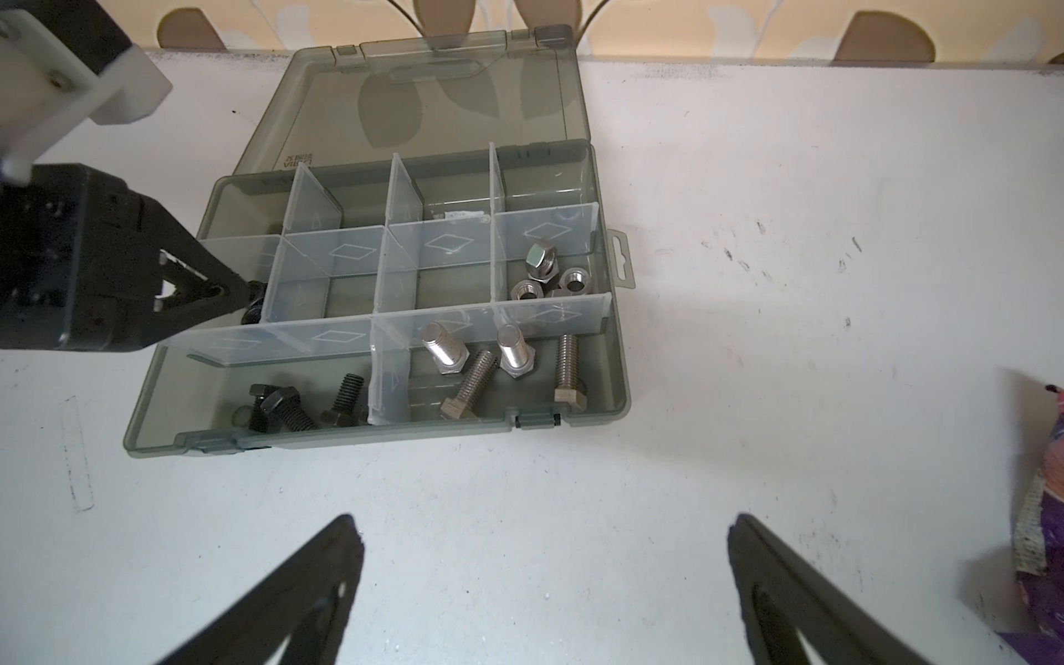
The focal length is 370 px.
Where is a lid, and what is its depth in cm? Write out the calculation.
Position in the image: (426, 95)
Opposite edges: (265, 112), (580, 81)
Size in the image = sqrt((580 - 265)^2 + (112 - 81)^2) = 317 px
Actual size: about 33.0 cm
Depth = focal length * actual size / size in the image = 370 * 33.0 / 317 = 38.5 cm
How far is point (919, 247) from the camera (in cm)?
28.8
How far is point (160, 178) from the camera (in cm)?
37.3
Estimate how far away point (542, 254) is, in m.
0.264
